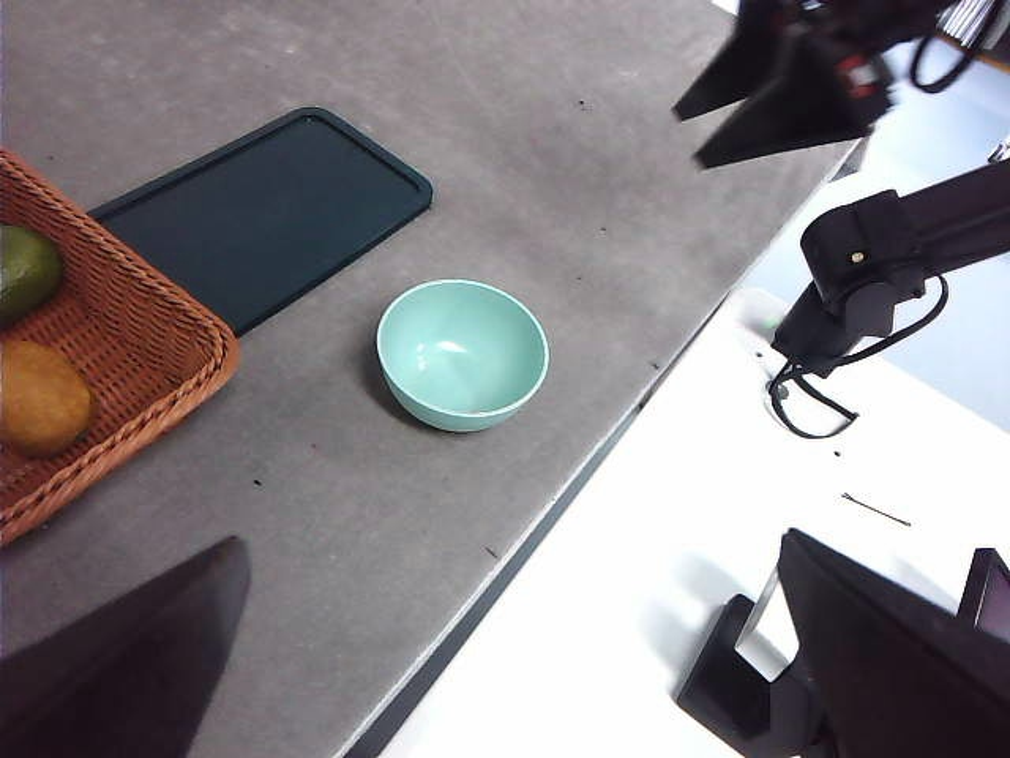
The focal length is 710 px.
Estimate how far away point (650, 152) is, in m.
0.765
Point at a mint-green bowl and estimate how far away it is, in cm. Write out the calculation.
Position in the image: (464, 354)
Edges: (405, 407), (513, 298)
Apparent size = √((513 − 405)² + (407 − 298)²) = 153 px
Real size ≈ 11.5 cm
Depth = focal length × real size / apparent size = 710 × 11.5 / 153 = 53.4 cm
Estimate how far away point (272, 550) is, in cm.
44.1
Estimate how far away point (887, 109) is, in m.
0.371
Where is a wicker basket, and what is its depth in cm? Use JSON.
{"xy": [152, 354], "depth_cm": 47.9}
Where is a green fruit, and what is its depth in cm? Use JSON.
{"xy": [29, 256], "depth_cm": 46.1}
